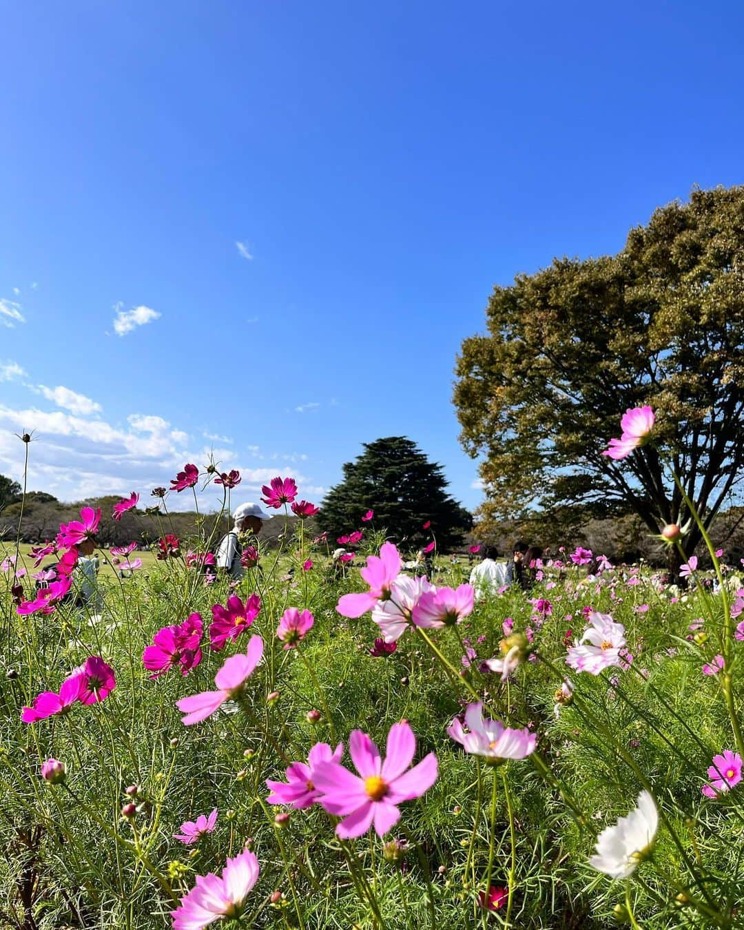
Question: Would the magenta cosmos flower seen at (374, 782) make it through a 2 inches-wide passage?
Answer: nope

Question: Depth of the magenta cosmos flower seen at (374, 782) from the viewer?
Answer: 16.5 inches

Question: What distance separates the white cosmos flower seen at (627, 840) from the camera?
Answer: 17.1 inches

